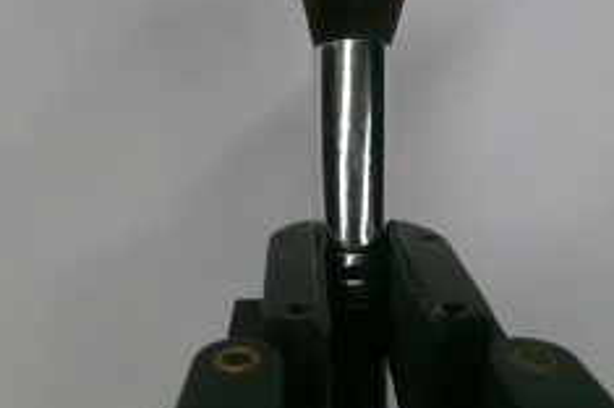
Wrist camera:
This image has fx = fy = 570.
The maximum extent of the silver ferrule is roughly 0.03 m.
